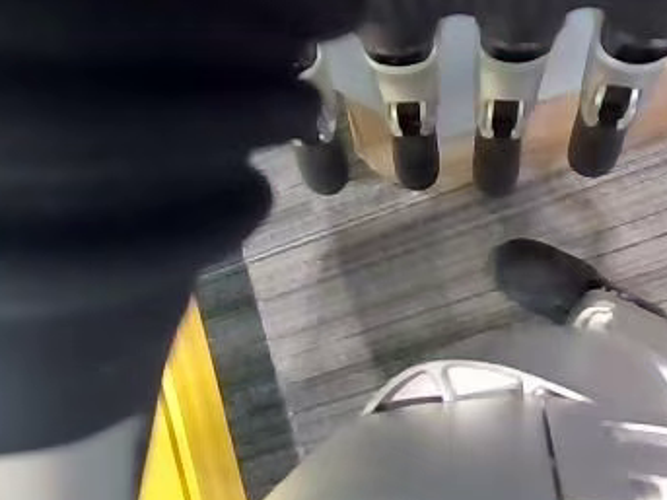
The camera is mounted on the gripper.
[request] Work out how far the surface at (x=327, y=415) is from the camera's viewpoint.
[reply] Its depth is about 25.4 inches.
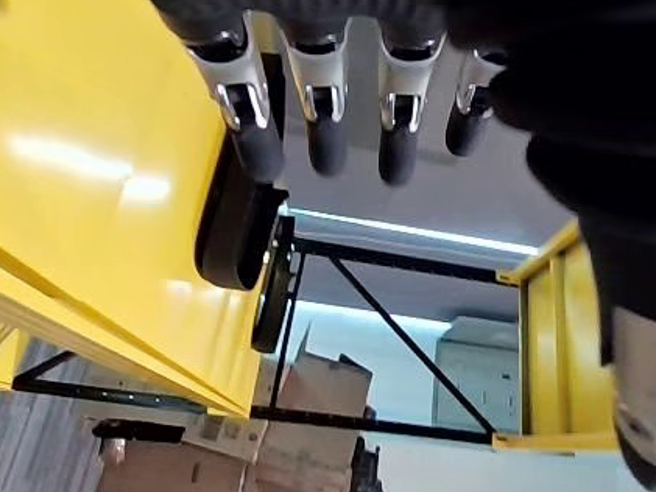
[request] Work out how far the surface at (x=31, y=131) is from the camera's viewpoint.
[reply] Its depth is about 8.1 inches.
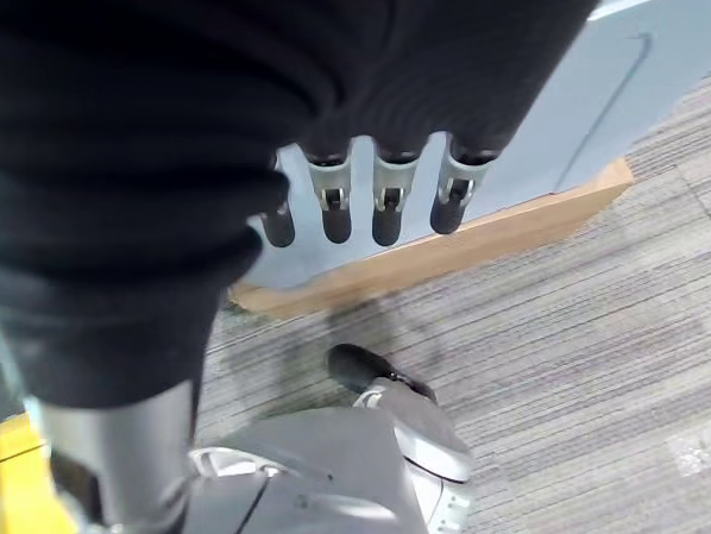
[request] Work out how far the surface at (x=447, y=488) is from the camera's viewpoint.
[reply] Its depth is about 11.6 inches.
